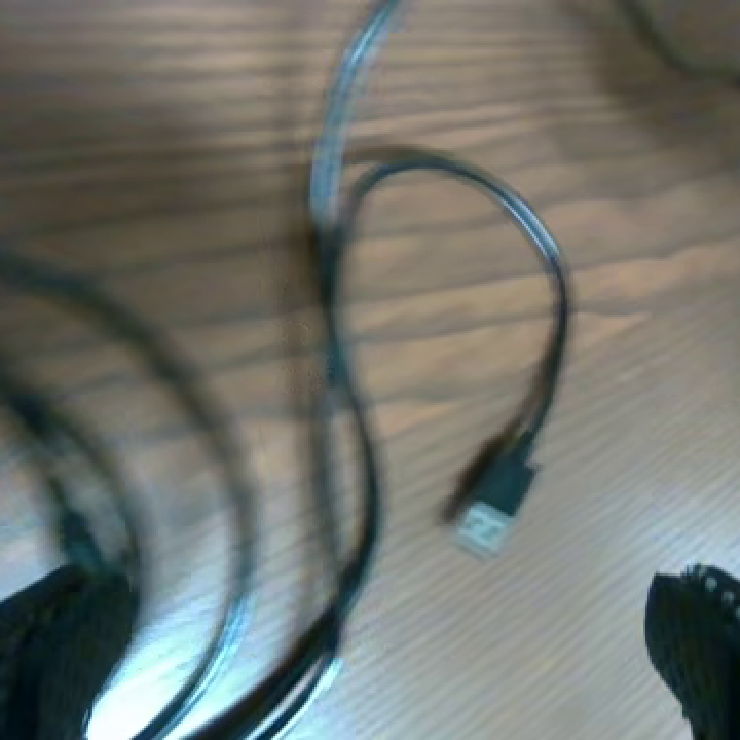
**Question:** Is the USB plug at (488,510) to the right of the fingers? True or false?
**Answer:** True

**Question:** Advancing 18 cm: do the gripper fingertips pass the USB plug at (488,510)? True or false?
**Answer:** True

